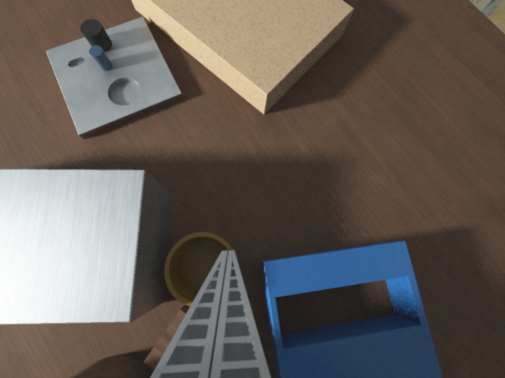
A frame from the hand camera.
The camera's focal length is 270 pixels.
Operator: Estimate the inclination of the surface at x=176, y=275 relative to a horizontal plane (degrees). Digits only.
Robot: 87
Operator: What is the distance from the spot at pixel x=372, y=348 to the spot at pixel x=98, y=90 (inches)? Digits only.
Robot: 15
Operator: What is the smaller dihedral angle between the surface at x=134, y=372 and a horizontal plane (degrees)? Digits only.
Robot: 87
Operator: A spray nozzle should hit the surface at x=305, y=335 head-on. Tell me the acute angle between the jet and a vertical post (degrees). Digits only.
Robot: 90
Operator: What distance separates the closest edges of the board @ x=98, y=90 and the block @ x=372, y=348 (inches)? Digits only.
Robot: 8
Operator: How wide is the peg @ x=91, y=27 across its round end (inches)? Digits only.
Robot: 1
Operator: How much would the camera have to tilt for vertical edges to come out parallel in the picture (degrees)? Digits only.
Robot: 76
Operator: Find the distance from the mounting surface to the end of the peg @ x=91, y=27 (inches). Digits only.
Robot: 1
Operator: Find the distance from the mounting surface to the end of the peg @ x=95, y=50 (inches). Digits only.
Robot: 1
